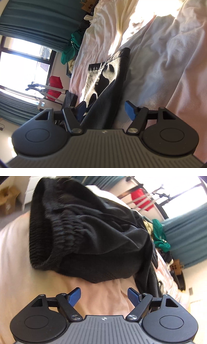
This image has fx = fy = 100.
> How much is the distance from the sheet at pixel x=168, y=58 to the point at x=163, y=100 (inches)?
3 in
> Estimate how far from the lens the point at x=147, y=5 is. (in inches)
8 in
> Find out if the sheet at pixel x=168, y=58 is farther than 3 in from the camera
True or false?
true
